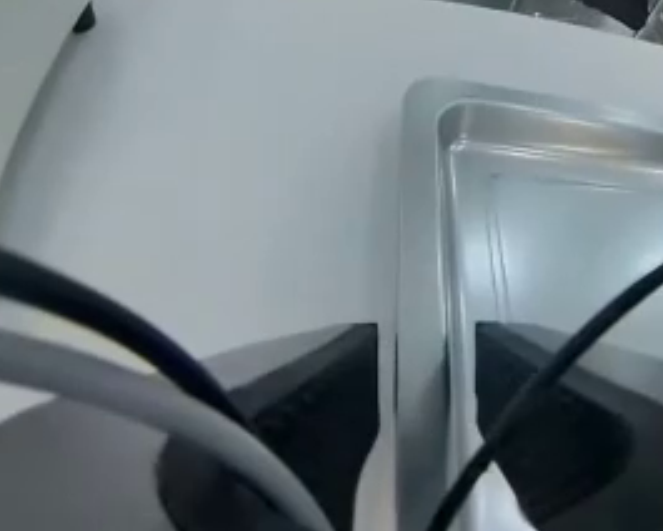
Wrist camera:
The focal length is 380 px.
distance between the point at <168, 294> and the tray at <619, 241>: 18.7cm
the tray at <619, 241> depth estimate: 14.0cm
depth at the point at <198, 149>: 17.0cm
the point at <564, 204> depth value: 14.6cm
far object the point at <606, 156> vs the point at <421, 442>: the point at <606, 156>
